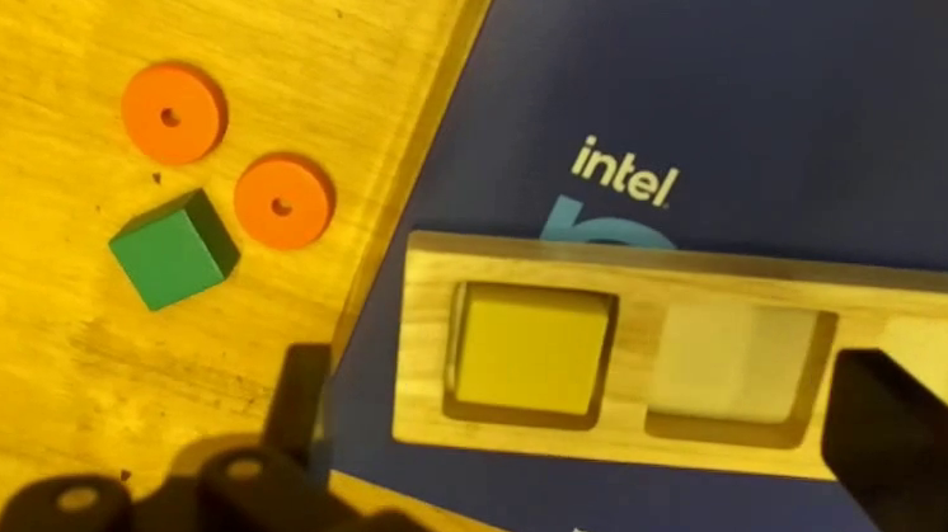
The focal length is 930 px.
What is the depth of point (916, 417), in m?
0.133
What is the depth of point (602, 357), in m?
0.227
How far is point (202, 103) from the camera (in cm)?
33.2
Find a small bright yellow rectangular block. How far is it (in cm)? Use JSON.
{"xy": [533, 329], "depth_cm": 21.8}
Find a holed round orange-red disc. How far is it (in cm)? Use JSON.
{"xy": [284, 189], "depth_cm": 34.5}
